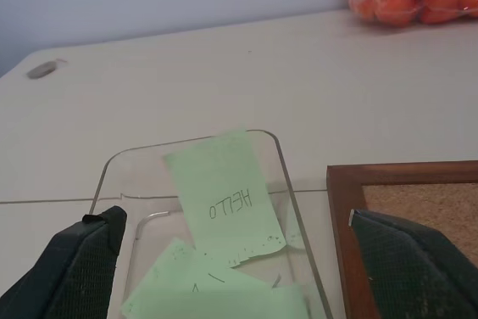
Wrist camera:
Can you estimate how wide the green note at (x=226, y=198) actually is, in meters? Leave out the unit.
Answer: 0.054
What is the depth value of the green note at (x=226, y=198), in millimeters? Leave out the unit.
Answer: 206
